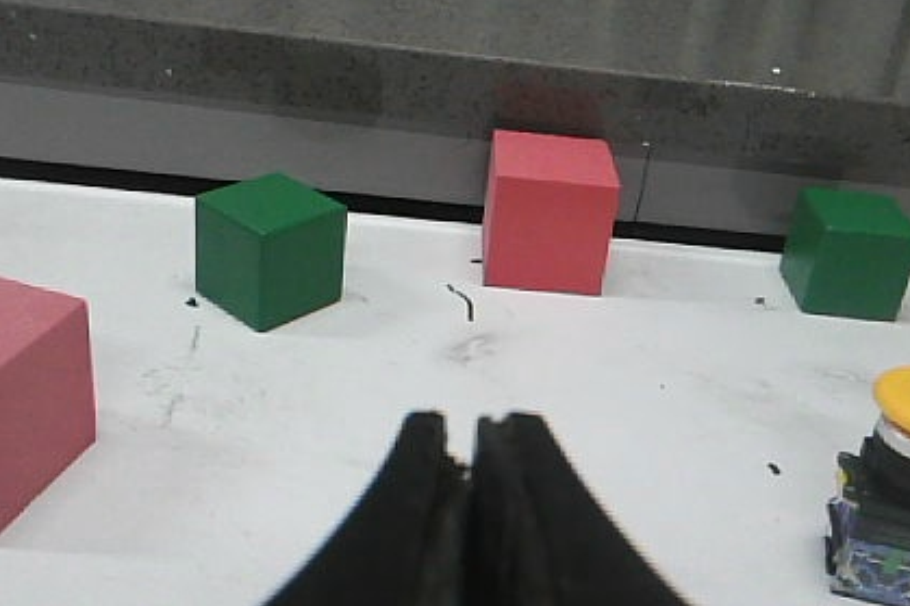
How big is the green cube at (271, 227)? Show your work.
Real span ≈ 7.0 cm
Opposite edges: (271, 174), (271, 326)
Span in the image = 326 - 174 = 152 px
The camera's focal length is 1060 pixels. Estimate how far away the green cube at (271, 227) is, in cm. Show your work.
Distance = focal length · real span / span in the image = 1060 · 7.0 / 152 = 48.8 cm
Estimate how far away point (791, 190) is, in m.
0.579
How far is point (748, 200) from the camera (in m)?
0.584
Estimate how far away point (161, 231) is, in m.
0.535
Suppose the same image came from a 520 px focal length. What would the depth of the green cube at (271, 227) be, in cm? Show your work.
Distance = focal length · real span / span in the image = 520 · 7.0 / 152 = 23.9 cm
